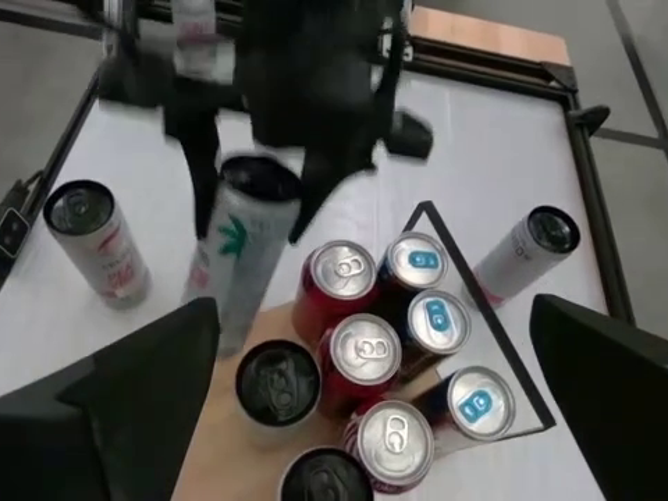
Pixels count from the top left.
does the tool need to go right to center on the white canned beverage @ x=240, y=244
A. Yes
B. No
B
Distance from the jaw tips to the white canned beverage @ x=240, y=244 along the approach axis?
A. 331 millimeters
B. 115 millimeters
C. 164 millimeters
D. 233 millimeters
C
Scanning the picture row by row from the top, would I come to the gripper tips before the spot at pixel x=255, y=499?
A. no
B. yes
B
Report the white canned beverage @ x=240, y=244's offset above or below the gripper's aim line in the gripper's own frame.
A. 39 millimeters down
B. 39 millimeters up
A
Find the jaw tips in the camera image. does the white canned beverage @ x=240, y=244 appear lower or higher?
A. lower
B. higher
B
